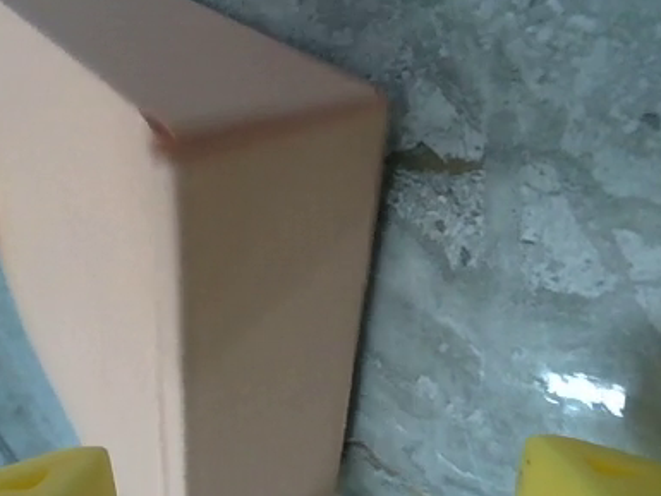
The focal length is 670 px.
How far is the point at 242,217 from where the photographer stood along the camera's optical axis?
0.096 meters

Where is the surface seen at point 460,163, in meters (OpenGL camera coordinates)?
(0.021, 0.014, -0.107)

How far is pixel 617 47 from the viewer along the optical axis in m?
0.082

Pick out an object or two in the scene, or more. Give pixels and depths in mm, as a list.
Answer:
- box [169, 287]: 95 mm

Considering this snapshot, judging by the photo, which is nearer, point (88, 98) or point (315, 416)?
point (88, 98)

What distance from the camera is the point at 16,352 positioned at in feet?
1.678

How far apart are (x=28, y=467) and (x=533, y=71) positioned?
0.084 meters

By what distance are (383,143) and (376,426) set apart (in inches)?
2.51

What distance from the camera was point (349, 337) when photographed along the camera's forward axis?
0.132 m

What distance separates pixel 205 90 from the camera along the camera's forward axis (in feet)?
0.321

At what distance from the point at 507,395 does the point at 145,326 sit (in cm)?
6.1

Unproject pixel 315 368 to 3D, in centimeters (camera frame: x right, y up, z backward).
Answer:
(-0.3, -2.3, -12.8)

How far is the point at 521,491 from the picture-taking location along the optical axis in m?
0.096

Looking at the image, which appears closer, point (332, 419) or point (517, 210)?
point (517, 210)

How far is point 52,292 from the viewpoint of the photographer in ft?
0.549

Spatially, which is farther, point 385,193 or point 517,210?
point 385,193

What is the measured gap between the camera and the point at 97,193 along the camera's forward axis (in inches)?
4.35

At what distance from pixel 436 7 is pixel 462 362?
0.199 ft
